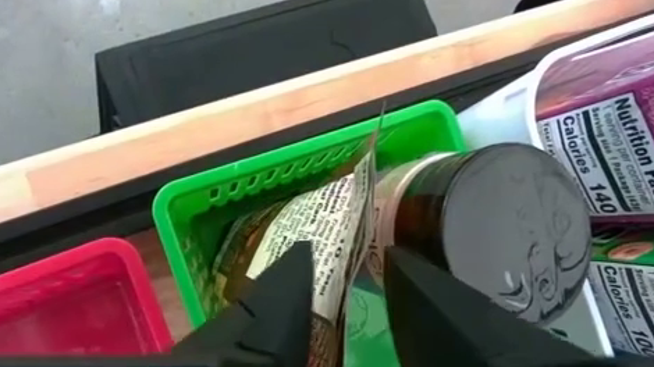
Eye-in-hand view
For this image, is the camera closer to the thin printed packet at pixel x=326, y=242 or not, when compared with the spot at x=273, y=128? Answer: Yes
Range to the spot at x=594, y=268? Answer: 6.0 inches
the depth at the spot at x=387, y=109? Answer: 8.2 inches
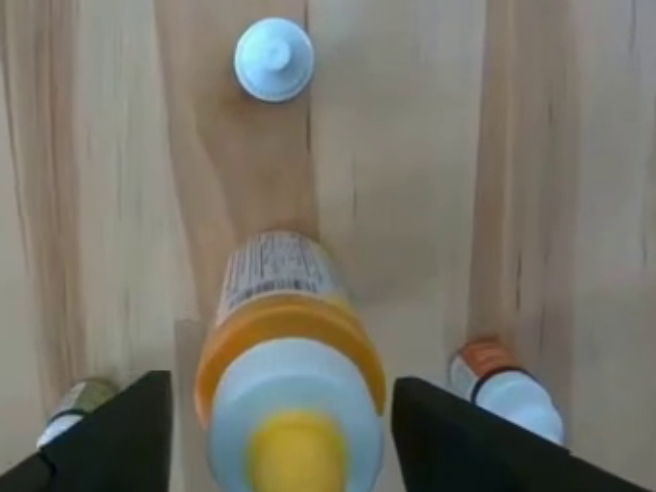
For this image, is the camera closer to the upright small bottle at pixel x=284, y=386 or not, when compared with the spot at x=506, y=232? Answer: Yes
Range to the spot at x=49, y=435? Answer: 6.0 inches
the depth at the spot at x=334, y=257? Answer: 7.3 inches
